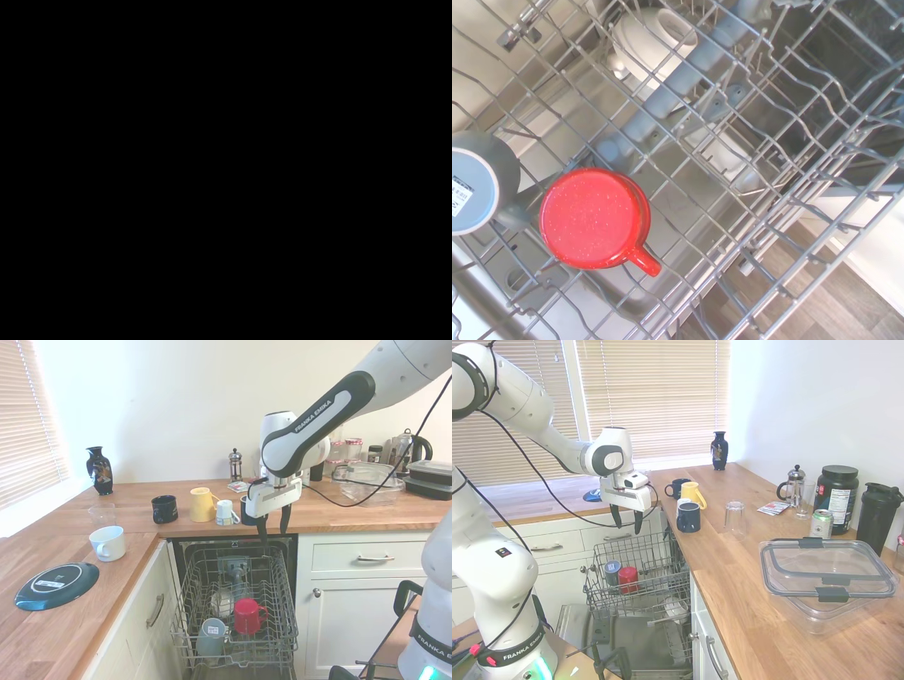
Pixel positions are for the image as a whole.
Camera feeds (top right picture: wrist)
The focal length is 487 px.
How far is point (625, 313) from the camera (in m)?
0.74
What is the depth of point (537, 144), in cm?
80.6
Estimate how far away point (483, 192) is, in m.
0.41
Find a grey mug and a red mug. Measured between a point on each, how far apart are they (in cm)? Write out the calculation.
Grey mug: at (458, 182), depth ≈ 41.1 cm
Red mug: at (595, 219), depth ≈ 37.7 cm
Offset in the image plane ≈ 12.2 cm
Depth offset = 41.1 − 37.7 = 3.4 cm
Total distance = √(offset in the image plane² + depth offset²) = √(12.2² + 3.4²) = 12.7 cm
